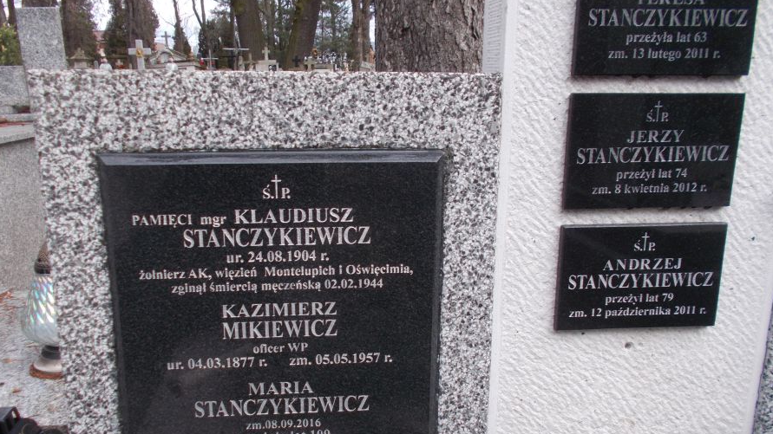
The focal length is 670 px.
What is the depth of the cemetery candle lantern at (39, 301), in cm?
152.6
